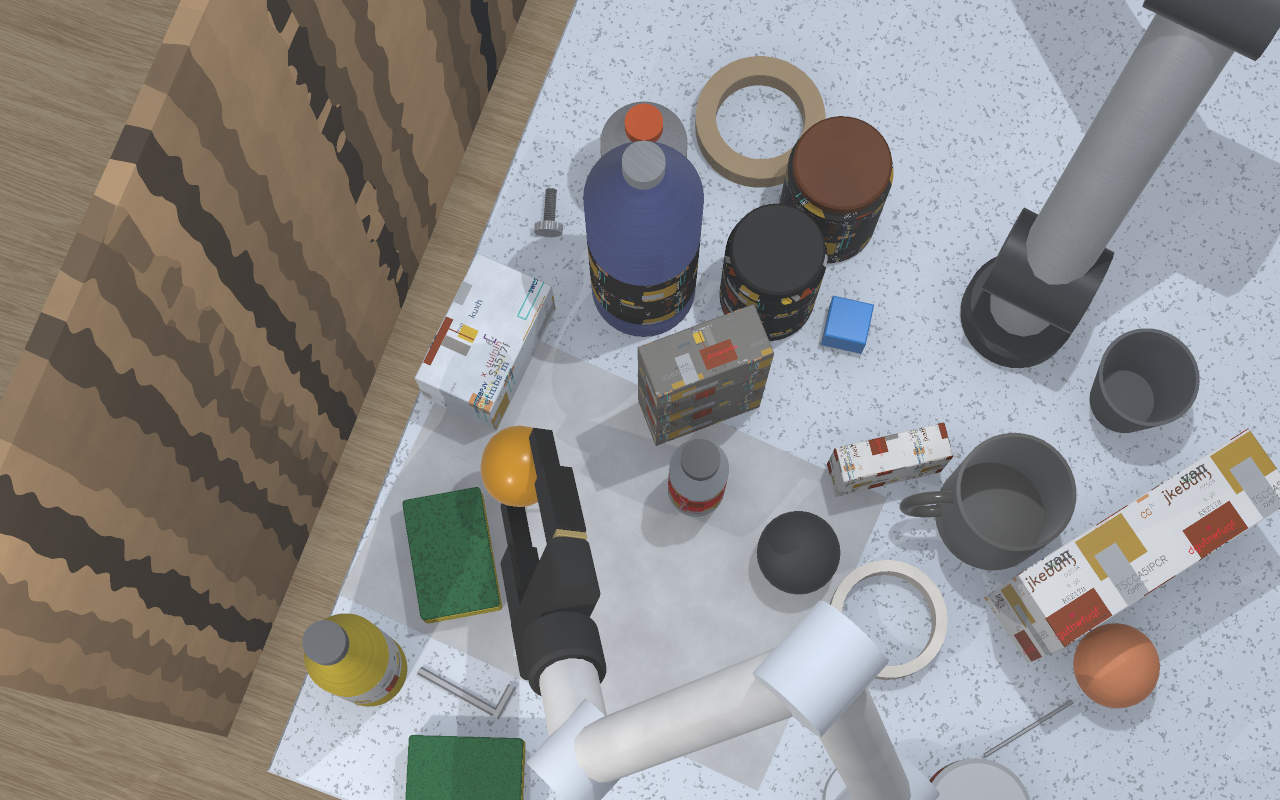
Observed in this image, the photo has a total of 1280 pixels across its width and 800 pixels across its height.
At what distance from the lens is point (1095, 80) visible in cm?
166.2

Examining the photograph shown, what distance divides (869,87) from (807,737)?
55.8cm

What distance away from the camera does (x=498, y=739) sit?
150.6 centimetres

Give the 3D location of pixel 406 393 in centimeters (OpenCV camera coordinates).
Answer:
(-29.7, -0.8, 244.2)

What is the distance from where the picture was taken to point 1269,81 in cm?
166.2

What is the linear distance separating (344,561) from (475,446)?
0.852 meters

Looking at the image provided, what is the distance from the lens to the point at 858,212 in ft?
4.940

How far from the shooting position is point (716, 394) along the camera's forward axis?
1482mm

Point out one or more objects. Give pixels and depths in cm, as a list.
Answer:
- box (486,341): 153.6 cm

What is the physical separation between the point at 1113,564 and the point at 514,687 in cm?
48.0

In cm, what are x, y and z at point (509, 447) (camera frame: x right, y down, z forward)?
(-10.0, 3.6, 146.7)

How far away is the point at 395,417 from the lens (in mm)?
2435

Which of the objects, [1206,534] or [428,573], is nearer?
[1206,534]

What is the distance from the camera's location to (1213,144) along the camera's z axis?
1649 millimetres

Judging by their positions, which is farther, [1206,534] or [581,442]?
[581,442]

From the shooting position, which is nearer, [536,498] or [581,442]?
[536,498]

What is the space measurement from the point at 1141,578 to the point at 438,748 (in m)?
0.553

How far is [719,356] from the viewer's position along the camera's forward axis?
1.416 meters
